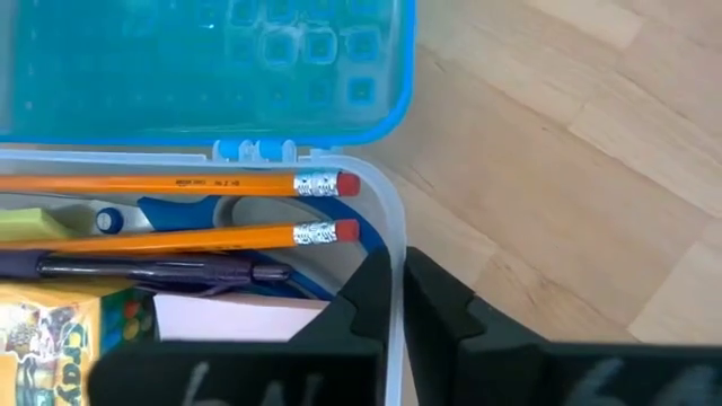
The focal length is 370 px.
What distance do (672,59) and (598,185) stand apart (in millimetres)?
50

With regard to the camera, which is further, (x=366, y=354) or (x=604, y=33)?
(x=604, y=33)

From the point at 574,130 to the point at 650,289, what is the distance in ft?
0.195

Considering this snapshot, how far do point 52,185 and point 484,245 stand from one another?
16.5 cm

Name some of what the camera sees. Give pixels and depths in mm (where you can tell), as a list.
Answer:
- clear plastic box (396, 296)
- dark pen (134, 268): 122 mm
- yellow-green crayon box (46, 332)

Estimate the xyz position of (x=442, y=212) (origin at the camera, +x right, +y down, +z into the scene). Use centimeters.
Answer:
(3.2, 0.4, 13.9)

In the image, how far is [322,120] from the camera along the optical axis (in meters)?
0.140

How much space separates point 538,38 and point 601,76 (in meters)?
0.026

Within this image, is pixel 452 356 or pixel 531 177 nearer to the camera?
pixel 452 356

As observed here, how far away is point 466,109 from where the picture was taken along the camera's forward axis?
140mm

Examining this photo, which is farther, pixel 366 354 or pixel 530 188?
pixel 530 188

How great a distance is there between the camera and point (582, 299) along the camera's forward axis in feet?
0.412

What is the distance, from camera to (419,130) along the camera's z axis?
0.471 ft

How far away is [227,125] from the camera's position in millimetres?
147

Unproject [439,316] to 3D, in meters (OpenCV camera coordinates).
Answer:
(0.015, 0.022, 0.069)

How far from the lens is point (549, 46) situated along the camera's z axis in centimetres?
13.5

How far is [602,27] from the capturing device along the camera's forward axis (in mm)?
131

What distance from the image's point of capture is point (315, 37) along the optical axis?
142 millimetres
